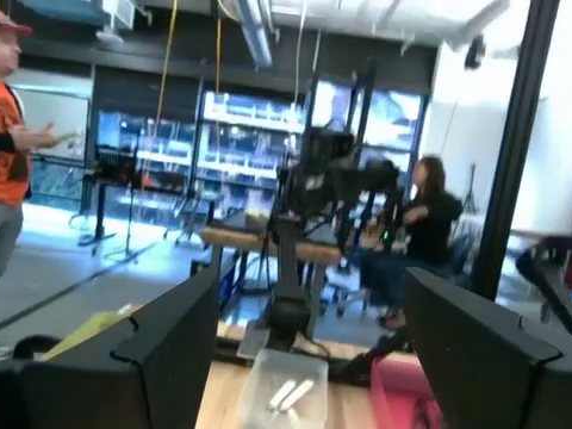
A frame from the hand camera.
Which is nearer to the camera, would you say: the spot at pixel (473, 385) or the spot at pixel (181, 250)? Tell me briefly.
=> I'd say the spot at pixel (473, 385).
Tell me how far into the scene the spot at pixel (272, 64) sits, measured from the camera. [m] Tell me briefly.
=> 4.64 m or so.
How far away does the spot at pixel (128, 225) sit from the point where this was shot in m? Tell me briefly.
=> Depth: 4.74 m.
depth of the spot at pixel (213, 32)
[m] Tell me briefly.
=> Roughly 4.63 m.
Depth estimate for the spot at pixel (150, 116), please. [m] Tell me briefly.
=> It's 4.73 m away.
